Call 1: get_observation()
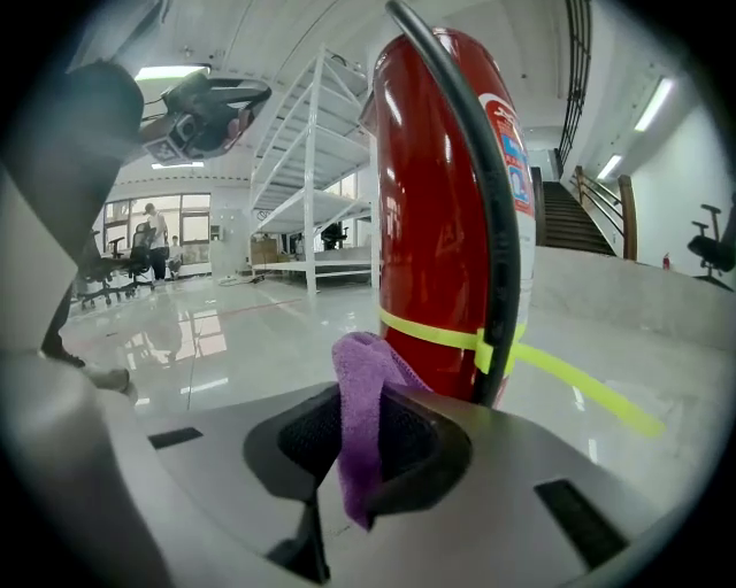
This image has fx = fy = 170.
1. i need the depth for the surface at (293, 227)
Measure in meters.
Roughly 1.96 metres.
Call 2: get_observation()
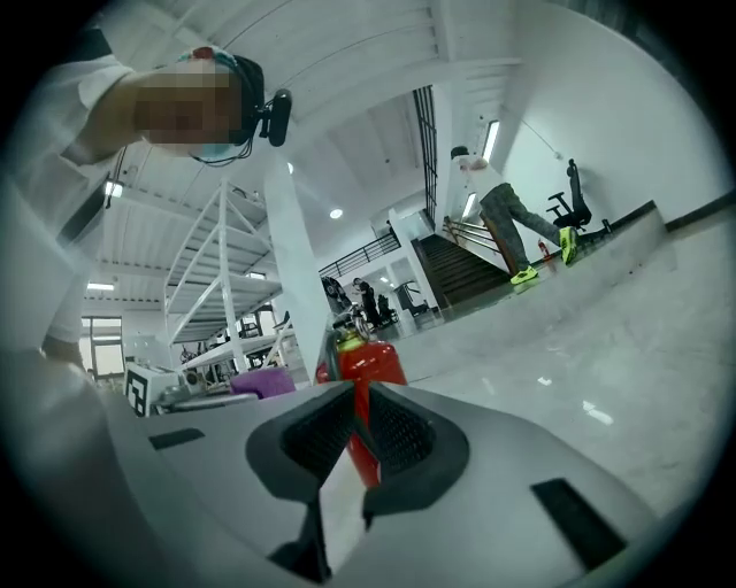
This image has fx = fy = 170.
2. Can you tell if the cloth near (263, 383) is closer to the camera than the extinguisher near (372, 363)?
Yep.
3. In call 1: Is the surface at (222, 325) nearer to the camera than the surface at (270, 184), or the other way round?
The surface at (222, 325).
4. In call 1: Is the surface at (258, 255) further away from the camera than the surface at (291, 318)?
Yep.
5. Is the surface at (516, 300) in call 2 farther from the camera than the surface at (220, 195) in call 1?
Nope.
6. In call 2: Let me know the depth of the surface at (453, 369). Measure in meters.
Roughly 0.95 metres.
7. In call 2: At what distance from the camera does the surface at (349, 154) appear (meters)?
Roughly 4.83 metres.
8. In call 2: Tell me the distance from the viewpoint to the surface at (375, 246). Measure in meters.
Roughly 7.16 metres.
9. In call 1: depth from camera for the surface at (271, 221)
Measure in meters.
Roughly 1.42 metres.
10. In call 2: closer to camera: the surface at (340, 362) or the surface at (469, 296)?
The surface at (340, 362).
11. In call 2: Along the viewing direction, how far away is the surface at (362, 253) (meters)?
Roughly 7.46 metres.
